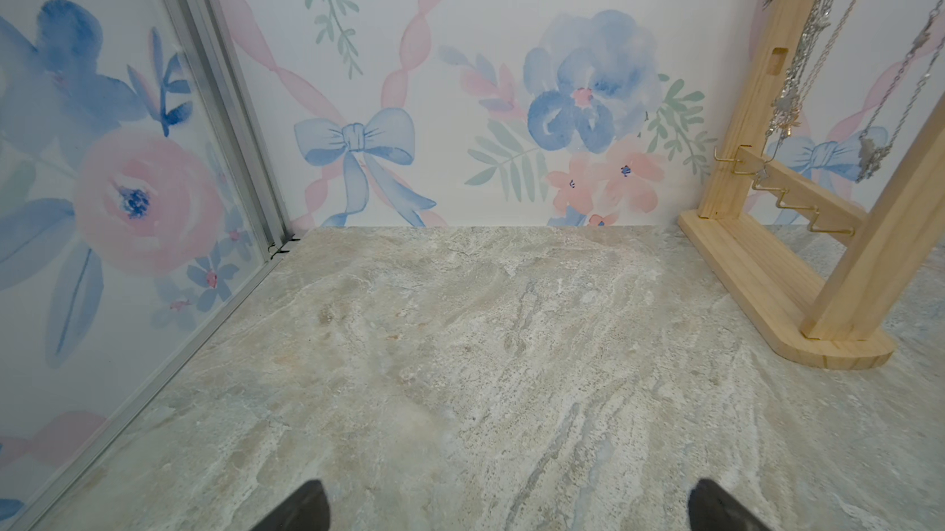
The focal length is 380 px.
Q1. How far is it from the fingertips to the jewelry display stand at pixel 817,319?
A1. 297 mm

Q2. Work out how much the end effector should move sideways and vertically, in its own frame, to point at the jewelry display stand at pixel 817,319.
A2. 230 mm to the right; 65 mm down

